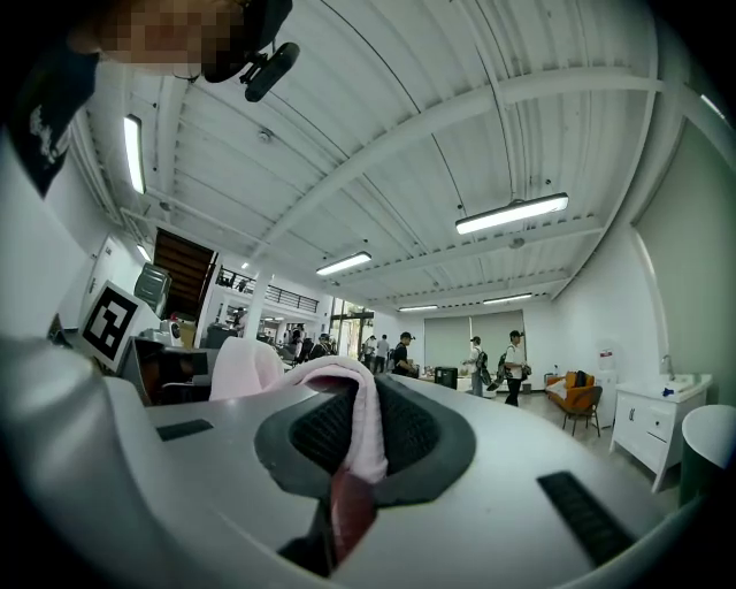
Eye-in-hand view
Am I right that the surface at (293, 262) is closer to the camera than the surface at (398, 226), or not? Reply YES or NO.
NO.

how much further back is the surface at (510, 277) compared to the surface at (257, 167)
Answer in a sentence.
Along the viewing axis, the surface at (510, 277) lies beyond the surface at (257, 167) by 6.0 ft.

How far off is the surface at (462, 226) from whoever took this picture? Answer in a sentence.
The distance between the lens and the surface at (462, 226) is 5.4 ft.

From where this photo was taken, how far away is the surface at (437, 282)? Answer in a sentence.
Seen from the camera, the surface at (437, 282) lies at a depth of 12.9 ft.

How much distance separates the camera from the surface at (444, 323)? Answer in a sentence.
Measured from the camera, the surface at (444, 323) is 16.3 ft away.

Estimate the distance that separates the surface at (398, 226) and the surface at (437, 282). Answer in a sentence.
The distance separating the surface at (398, 226) and the surface at (437, 282) is roughly 7.1 ft.

How far do you reckon the surface at (257, 167) is from the surface at (293, 262)? Answer in a sentence.
The estimated distance from the surface at (293, 262) to the surface at (257, 167) is 7.8 ft.

